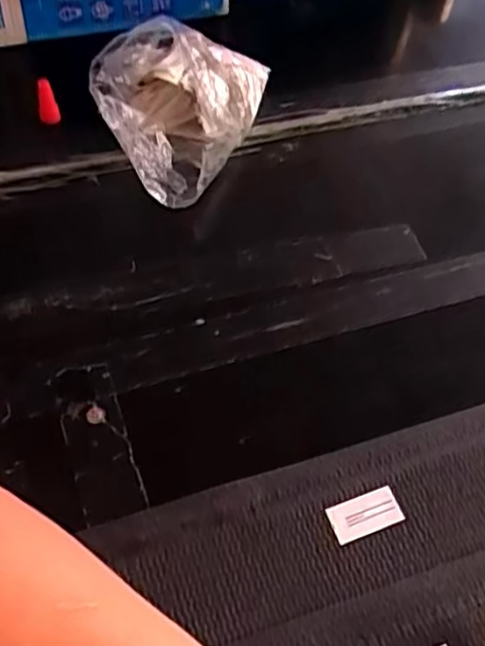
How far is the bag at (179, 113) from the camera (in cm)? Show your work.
Edge pixels: (252, 58), (149, 196)
Physical size ~ 15.8 cm
Size in the image = sqrt((252 - 149)**2 + (196 - 58)**2) = 172 px
Focal length ~ 690 px
Depth = focal length * physical size / size in the image = 690 * 15.8 / 172 = 63.4 cm
